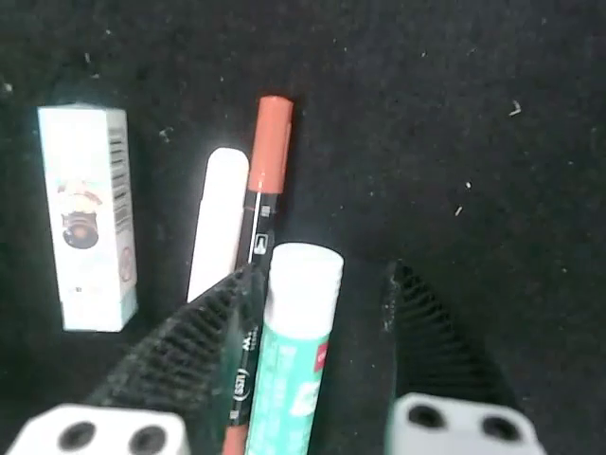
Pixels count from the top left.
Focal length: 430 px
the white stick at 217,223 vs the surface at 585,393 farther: The surface at 585,393.
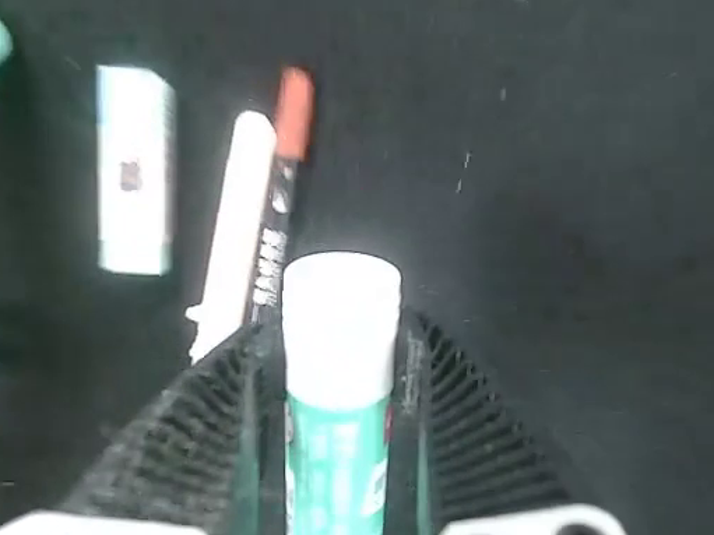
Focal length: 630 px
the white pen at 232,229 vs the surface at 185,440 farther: The white pen at 232,229.
